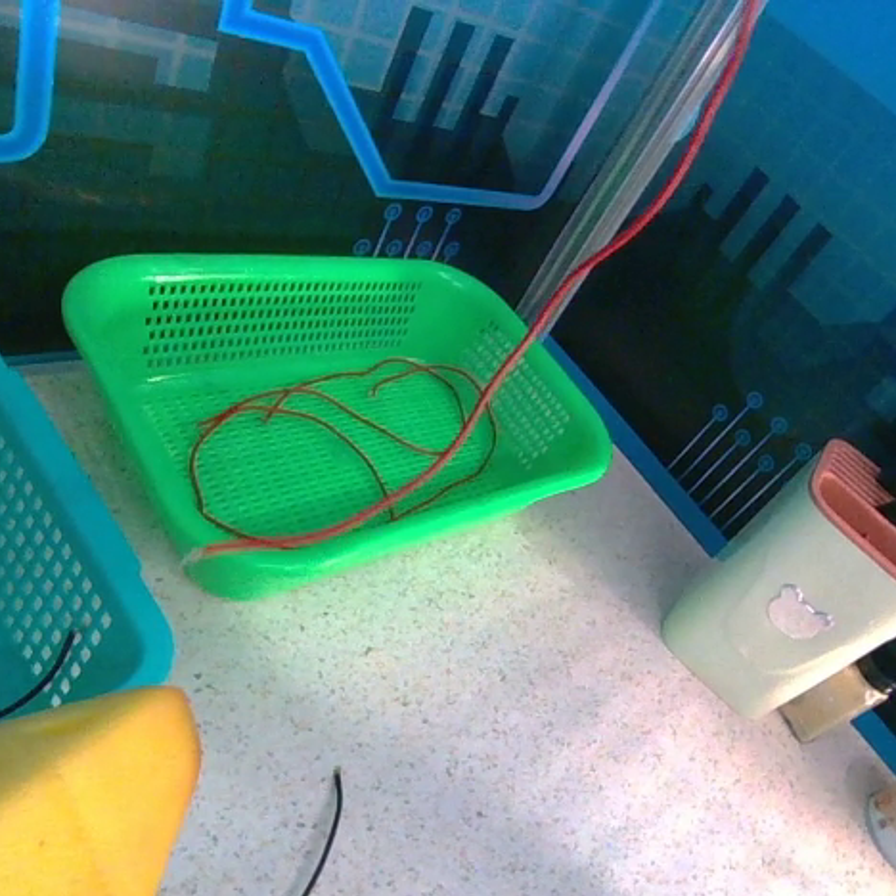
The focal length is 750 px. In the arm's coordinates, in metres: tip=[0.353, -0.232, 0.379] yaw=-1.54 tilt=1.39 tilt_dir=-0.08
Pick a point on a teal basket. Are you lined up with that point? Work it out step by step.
Teal basket: pixel (16, 556)
Where the gripper would land if it went straight down: below the image
Error right in the image ≈ -0.149 m
Error up in the image ≈ 0.208 m
Image right, in the arm's axes = (cos(yaw), sin(yaw)) = (cos(-1.54), sin(-1.54)) = (0.031, -1.000)
Image up, in the arm's axes = (-sin(yaw), cos(yaw)) = (1.000, 0.031)
Move = error right · image right + error up · image up = -0.149 · (0.031, -1.000) + 0.208 · (1.000, 0.031) = (0.203, 0.155) m
New position = tip + move = (0.353, -0.232) + (0.203, 0.155) = (0.556, -0.077) m
Length of the move = √(0.203² + 0.155²) = 0.255 m
Lined up (within 0.02 m)? 0.255 ≥ 0.02, so no
